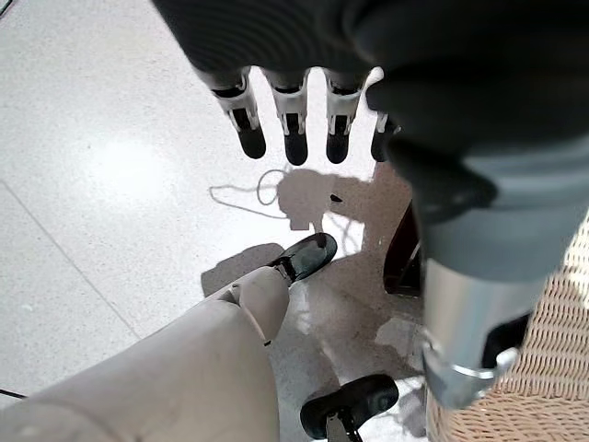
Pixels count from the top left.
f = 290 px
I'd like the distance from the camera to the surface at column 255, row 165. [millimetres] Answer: about 583 mm
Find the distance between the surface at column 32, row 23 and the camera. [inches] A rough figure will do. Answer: about 21 in
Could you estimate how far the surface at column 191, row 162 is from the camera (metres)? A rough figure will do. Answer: about 0.57 m
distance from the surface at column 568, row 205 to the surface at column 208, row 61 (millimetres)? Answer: about 97 mm
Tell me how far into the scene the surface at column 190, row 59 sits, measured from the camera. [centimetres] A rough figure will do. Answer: about 8 cm
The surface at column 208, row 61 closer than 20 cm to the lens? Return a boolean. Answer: true
